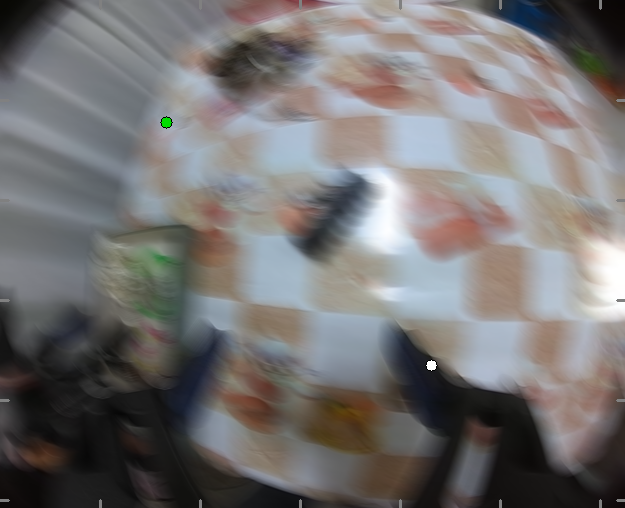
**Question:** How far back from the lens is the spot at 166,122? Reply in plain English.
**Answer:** Somewhere near 304 millimetres.

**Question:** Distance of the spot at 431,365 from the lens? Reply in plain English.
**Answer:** Its depth is about 79 millimetres.

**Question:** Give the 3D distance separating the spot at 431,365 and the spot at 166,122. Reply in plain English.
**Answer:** About 462 millimetres apart.

